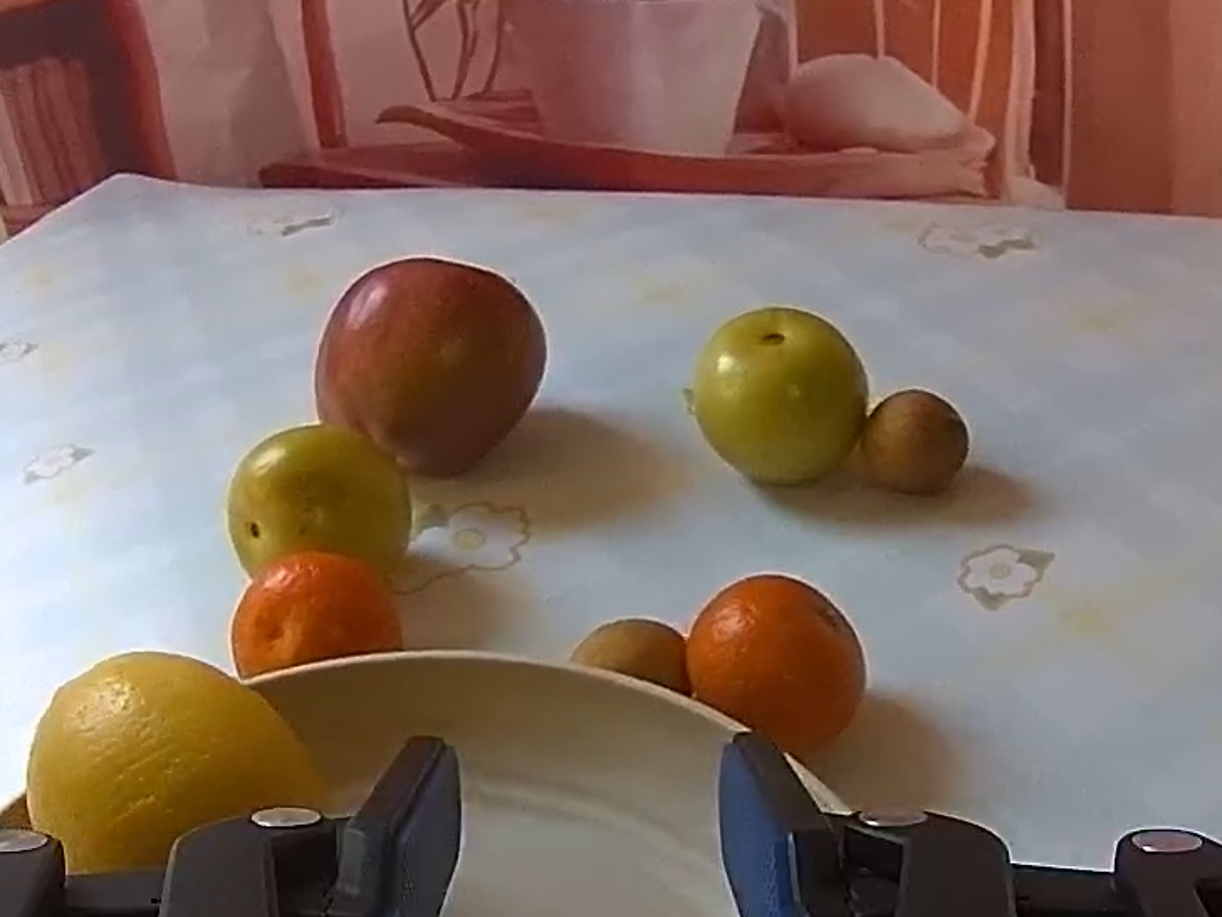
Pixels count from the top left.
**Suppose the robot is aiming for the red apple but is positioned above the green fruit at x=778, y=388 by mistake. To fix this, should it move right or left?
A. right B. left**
B.

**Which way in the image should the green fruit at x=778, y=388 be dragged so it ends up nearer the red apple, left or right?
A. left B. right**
A.

